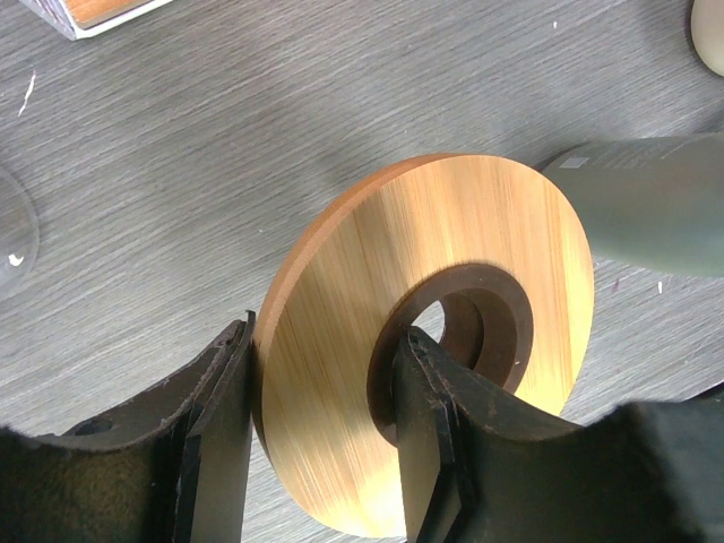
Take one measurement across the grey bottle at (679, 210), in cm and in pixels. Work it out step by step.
True size ≈ 6.4 cm
Edge pixels: (679, 137), (679, 273)
Size in the image = 273 − 137 = 136 px
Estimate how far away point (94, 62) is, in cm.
26.6
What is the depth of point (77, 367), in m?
0.299
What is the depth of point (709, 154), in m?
0.205
